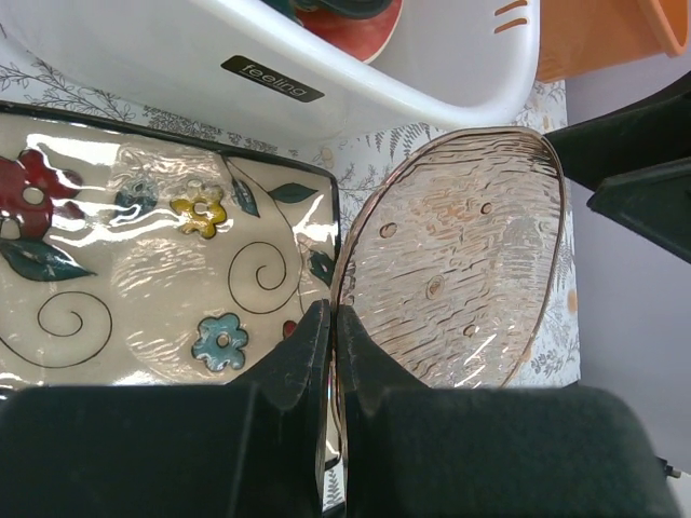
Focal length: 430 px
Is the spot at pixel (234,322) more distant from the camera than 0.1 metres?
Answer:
yes
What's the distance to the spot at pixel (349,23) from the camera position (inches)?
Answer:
10.5 inches
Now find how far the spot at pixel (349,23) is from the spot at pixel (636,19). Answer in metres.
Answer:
0.332 metres
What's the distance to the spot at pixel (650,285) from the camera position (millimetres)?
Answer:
636 millimetres
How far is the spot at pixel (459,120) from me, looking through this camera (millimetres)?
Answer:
191 millimetres
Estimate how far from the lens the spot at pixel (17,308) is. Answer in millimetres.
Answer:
185 millimetres
